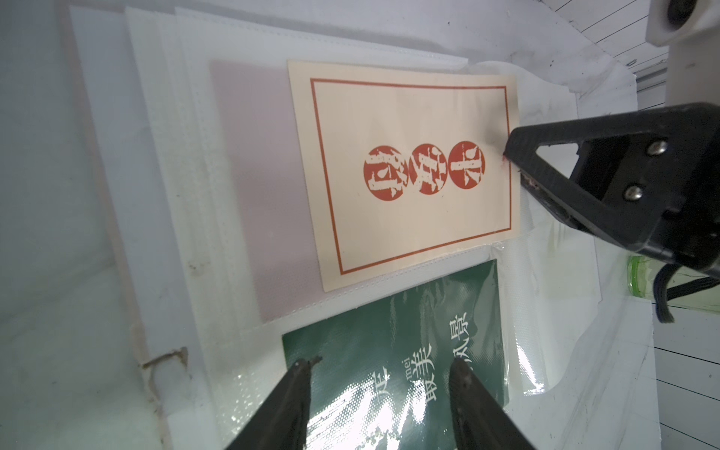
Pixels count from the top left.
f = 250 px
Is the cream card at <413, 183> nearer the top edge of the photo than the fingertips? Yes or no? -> Yes.
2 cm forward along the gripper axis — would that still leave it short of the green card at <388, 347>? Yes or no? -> yes
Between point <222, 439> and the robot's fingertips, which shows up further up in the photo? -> In the photo, the robot's fingertips appear further up.
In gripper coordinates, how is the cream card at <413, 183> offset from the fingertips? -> 2.5 cm to the right, 4.2 cm up and 8.1 cm forward to get there.
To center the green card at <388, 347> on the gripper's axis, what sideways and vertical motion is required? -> In the gripper's own frame, pointing the fingers straight at the green card at <388, 347> calls for a shift of 1.0 cm to the right and 3.2 cm down.
